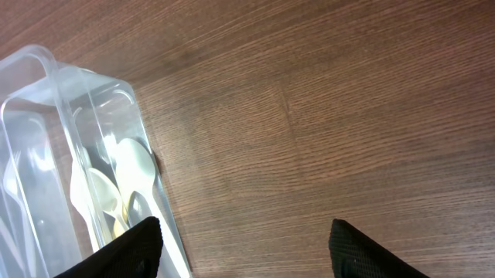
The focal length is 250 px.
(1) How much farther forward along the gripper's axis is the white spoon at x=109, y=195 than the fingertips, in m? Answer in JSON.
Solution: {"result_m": 0.160}
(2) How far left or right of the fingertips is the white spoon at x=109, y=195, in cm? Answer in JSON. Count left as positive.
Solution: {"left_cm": 15.7}
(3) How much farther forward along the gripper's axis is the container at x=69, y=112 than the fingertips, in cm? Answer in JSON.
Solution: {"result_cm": 22.1}
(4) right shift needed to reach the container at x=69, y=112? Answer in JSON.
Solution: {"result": false}
